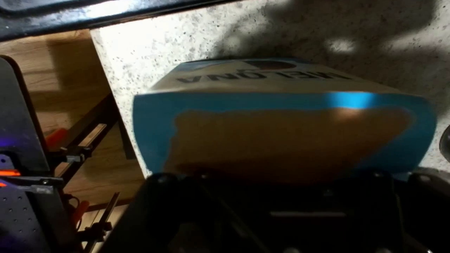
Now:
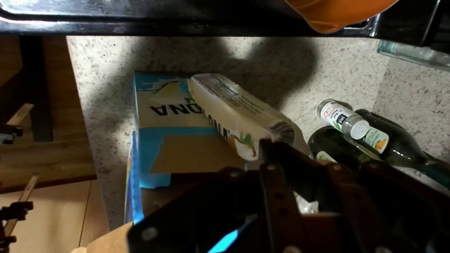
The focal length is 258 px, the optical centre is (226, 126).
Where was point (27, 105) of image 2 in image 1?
[100, 126]
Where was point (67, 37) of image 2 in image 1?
[91, 35]
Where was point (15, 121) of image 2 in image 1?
[86, 142]
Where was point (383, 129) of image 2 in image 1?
out of view
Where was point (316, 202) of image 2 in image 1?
on the gripper
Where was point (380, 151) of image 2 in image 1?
out of view
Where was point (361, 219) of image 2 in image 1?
on the gripper
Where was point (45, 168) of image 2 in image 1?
[138, 184]
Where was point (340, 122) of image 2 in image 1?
out of view
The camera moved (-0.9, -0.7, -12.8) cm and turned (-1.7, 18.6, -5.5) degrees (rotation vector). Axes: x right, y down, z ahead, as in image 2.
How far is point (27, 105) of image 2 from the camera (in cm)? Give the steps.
Match in image 1: (100, 126)
Lens distortion: small
Corrected for the turn = (100, 126) rotated by (1.7, -18.6, 5.5) degrees = (-28, 97)
Shift in x = -28 - 27 = -55 px
Pixels from centre = -28 - 226 = -254 px
Depth = (focal length * move right - pixels from centre * move ahead) / shift = (258 * (-0.9) - (-254) * (-12.8)) / (-55) = (-232.2 - 3251.2) / (-55) = -3483.4 / (-55) = 63.3 cm
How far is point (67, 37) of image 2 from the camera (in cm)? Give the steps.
Match in image 1: (91, 35)
Lens distortion: small
Corrected for the turn = (91, 35) rotated by (1.7, -18.6, 5.5) degrees = (-32, -21)
Shift in x = -32 - 67 = -99 px
Pixels from centre = -32 - 226 = -258 px
Depth = (focal length * move right - pixels from centre * move ahead) / shift = (258 * (-0.9) - (-258) * (-12.8)) / (-99) = (-232.2 - 3302.4) / (-99) = -3534.6 / (-99) = 35.7 cm
